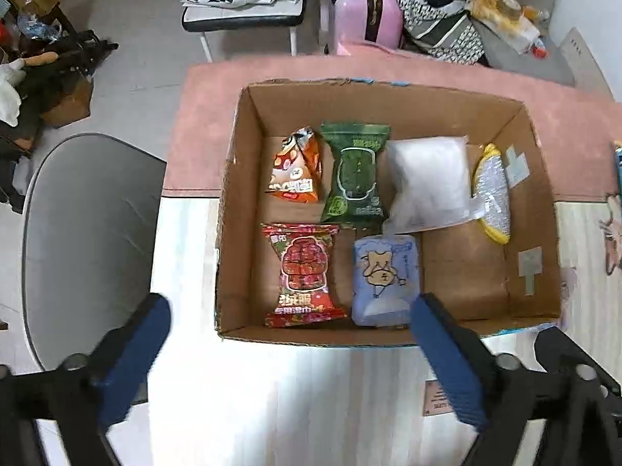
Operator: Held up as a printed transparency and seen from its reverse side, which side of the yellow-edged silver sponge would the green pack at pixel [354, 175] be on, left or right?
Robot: Right
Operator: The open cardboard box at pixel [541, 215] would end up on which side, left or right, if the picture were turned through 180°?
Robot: Left
